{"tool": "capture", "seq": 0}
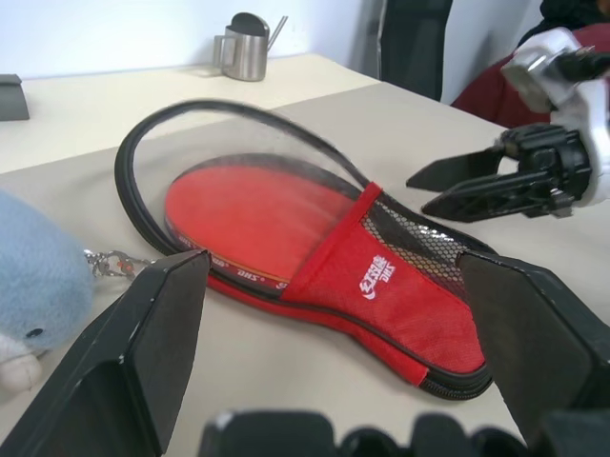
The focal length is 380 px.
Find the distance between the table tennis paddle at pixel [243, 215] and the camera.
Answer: 26.0 cm.
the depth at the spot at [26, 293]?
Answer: 13.9 cm.
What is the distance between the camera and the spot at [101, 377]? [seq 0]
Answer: 5.7 cm.
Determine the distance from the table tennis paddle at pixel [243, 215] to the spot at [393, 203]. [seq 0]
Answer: 11.4 cm.
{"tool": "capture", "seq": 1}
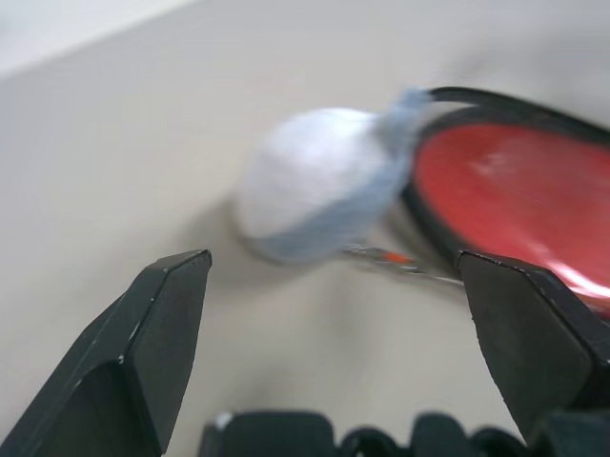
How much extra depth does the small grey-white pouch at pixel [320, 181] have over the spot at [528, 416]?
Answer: 7.7 cm.
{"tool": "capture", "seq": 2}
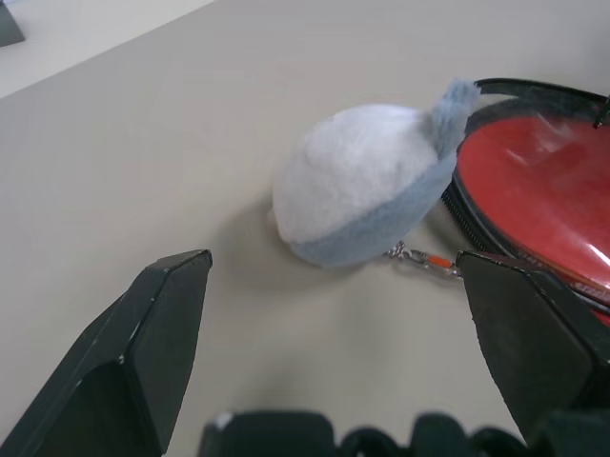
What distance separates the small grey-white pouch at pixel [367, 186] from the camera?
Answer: 13.8 cm.
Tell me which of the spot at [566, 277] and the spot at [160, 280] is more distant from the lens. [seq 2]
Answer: The spot at [566, 277].
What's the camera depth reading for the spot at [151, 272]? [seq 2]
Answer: 7.6 cm.
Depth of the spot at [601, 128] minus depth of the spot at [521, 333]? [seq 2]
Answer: 16.7 cm.
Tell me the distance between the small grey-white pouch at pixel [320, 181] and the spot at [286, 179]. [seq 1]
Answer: 1.4 cm.
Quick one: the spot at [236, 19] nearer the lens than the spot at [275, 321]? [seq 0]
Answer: No.
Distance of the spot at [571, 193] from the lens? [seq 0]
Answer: 23.8 cm.
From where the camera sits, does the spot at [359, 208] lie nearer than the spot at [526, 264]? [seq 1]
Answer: No.
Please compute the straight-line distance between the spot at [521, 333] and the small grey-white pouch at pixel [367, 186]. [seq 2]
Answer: 7.7 cm.
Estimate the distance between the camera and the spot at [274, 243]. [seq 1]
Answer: 15.8 cm.
